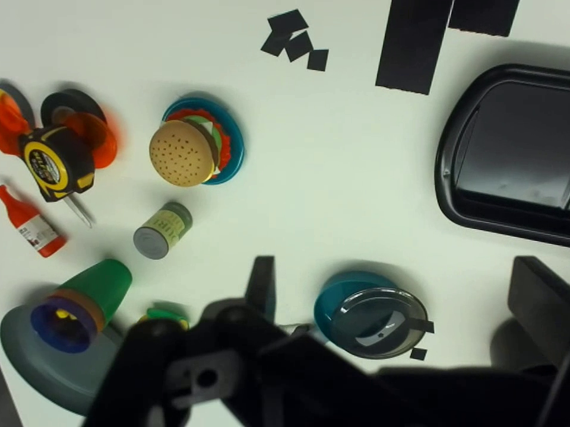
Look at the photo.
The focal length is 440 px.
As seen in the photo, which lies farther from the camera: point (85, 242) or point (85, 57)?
point (85, 242)
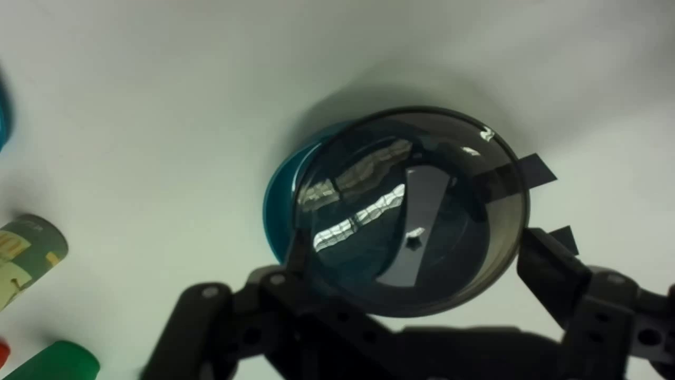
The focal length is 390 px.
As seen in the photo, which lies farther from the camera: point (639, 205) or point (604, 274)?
point (639, 205)
